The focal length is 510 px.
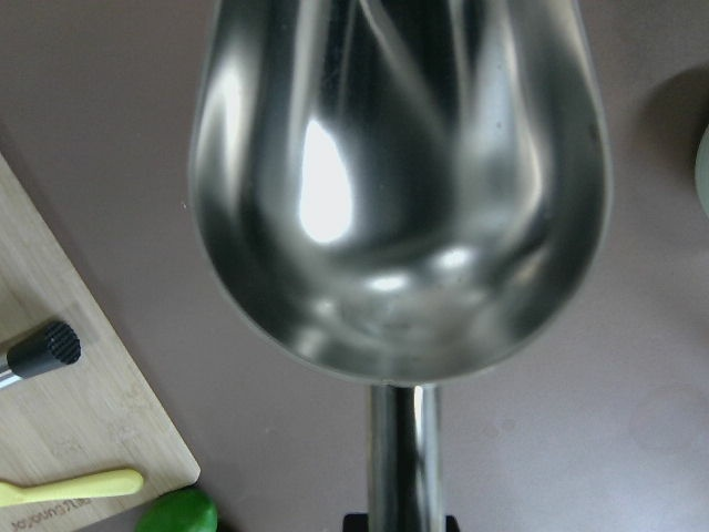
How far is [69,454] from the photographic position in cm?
38.9

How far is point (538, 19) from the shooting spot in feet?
0.52

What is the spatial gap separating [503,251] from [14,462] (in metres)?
0.43

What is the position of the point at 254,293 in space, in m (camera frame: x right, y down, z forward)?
(-0.021, 0.006, 0.104)

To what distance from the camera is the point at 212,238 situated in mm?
107

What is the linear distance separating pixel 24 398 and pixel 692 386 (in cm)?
52.4

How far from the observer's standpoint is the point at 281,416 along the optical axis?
40.9cm

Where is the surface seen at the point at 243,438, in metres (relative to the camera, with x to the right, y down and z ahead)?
(-0.091, 0.140, 0.413)

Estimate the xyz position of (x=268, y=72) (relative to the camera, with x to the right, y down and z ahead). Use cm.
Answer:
(-1.9, -4.3, 11.4)

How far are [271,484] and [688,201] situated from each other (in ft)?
1.29

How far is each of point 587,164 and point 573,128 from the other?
0.03 meters

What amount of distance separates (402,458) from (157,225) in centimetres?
31.4

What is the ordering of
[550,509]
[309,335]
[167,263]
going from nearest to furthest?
[309,335] → [167,263] → [550,509]

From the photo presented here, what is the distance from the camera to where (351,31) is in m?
0.11

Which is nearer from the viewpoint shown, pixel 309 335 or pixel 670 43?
pixel 309 335

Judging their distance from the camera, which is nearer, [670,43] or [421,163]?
[421,163]

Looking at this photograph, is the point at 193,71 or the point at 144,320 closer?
the point at 193,71

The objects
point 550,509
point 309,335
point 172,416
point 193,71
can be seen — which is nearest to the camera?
point 309,335

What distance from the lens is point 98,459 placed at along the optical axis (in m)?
0.39

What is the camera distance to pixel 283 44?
11.3cm

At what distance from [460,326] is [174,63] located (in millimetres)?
300

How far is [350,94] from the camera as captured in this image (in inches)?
4.40

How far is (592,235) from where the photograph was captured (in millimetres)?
222
